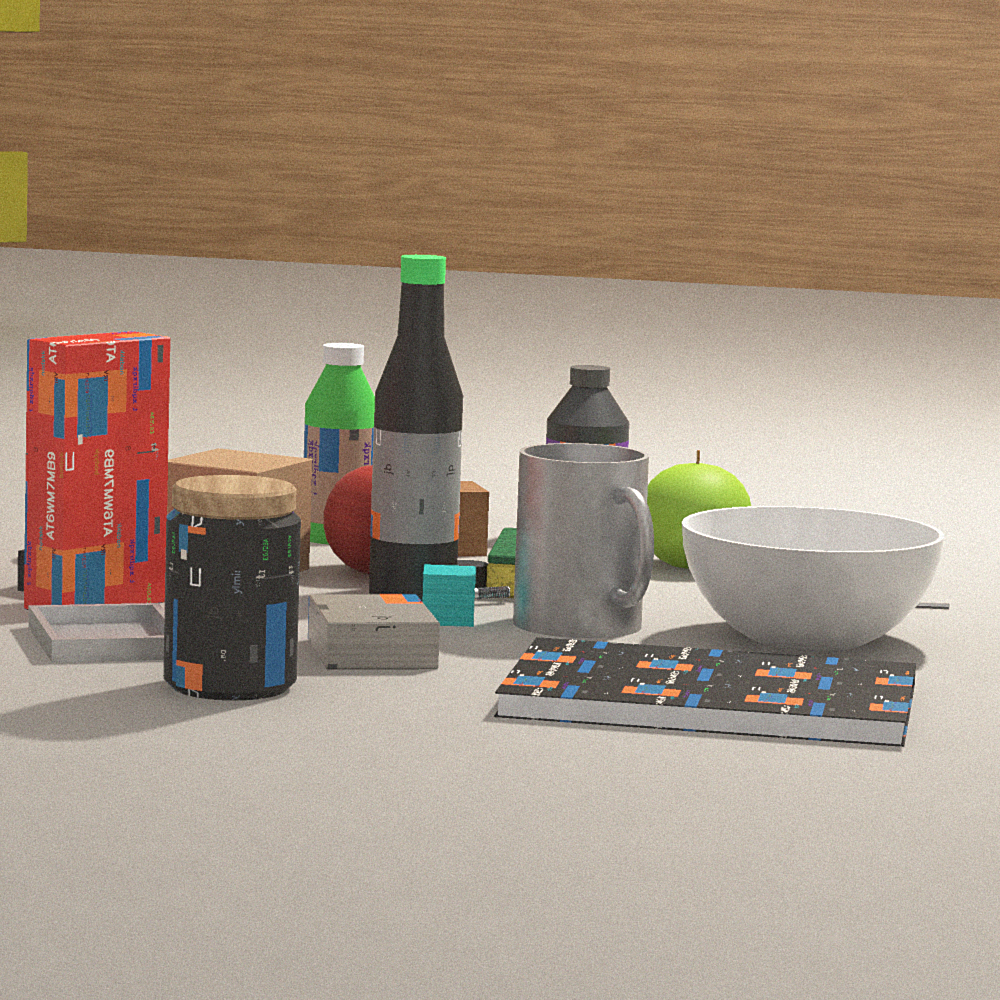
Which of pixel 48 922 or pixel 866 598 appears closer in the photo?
pixel 48 922

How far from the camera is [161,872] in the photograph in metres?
1.535

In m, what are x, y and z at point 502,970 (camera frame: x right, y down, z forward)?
(0.001, 0.203, 1.405)

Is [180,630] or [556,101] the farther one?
[556,101]

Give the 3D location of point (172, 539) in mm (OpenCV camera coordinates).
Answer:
(-190, 23, 1889)

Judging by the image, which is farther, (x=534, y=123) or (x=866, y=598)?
(x=534, y=123)

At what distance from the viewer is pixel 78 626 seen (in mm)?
2067

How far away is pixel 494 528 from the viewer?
2.496 meters

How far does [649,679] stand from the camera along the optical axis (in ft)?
6.297

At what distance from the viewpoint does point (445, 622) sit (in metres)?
2.125

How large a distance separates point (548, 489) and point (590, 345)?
5.342 feet

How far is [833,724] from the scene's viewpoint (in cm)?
184.4

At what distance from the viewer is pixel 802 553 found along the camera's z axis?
2031 millimetres

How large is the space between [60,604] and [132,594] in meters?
0.060

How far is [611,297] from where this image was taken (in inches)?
167.44

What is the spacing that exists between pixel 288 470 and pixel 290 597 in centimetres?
37.0

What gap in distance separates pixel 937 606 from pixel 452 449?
1.159 feet
